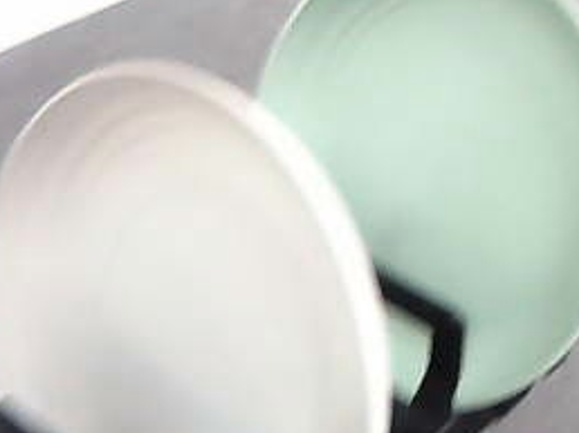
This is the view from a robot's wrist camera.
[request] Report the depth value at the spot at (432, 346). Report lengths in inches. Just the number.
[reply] 17.0
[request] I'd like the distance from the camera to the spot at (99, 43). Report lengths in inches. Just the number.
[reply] 31.1
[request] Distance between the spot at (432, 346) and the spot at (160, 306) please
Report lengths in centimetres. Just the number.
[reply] 11.6
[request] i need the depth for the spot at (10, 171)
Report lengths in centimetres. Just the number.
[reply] 42.1
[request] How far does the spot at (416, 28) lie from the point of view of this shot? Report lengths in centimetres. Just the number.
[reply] 47.2
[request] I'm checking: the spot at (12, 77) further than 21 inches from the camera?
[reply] Yep
